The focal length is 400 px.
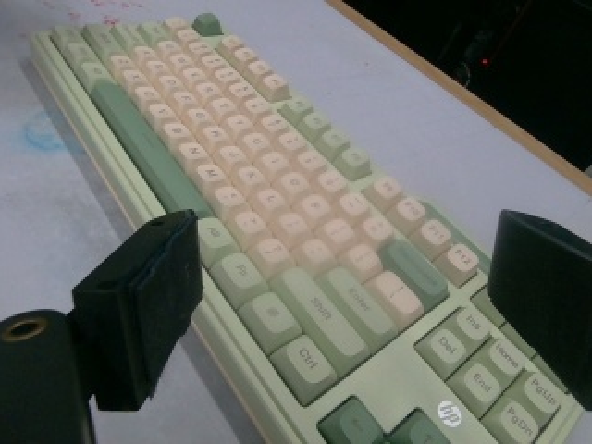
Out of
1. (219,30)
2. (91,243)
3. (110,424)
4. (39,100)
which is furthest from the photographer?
(219,30)

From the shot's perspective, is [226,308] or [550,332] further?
[226,308]

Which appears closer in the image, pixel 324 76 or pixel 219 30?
pixel 219 30

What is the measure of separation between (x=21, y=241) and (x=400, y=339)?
17.7 centimetres

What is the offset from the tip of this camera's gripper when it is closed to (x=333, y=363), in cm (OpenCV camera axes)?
(0.1, 5.0, 4.8)

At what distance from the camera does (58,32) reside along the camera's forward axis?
0.27 metres

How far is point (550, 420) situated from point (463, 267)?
7.4 cm

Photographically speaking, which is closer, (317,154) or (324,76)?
(317,154)

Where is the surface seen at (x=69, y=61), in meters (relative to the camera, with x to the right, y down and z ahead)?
(-0.141, -0.100, 0.256)

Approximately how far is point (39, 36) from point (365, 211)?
24.3cm

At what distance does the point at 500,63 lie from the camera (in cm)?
172.5

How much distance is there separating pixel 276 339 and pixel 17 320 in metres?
0.10

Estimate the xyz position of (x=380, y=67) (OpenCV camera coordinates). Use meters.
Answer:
(0.096, -0.175, 0.452)

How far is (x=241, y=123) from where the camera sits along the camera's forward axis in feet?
0.81

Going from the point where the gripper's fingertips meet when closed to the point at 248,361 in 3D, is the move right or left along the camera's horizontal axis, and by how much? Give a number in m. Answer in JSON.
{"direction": "left", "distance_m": 0.032}

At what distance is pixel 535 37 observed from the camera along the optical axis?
1580 mm

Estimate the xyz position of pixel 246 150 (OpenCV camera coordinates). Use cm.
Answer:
(-2.8, -4.1, 23.4)

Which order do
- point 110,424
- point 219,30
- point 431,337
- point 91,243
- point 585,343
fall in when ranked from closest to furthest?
1. point 585,343
2. point 110,424
3. point 431,337
4. point 91,243
5. point 219,30

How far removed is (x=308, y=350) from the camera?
0.512 ft

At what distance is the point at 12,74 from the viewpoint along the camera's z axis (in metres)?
0.27

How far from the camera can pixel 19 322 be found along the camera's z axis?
67mm

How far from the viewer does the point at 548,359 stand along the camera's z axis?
0.08m

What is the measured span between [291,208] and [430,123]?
0.24 meters

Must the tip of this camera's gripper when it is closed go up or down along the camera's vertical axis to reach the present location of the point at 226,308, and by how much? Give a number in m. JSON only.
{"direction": "down", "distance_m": 0.029}

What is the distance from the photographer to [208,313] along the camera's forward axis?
0.546 feet

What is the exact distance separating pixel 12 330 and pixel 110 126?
187 mm

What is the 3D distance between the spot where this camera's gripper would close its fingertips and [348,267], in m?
0.08
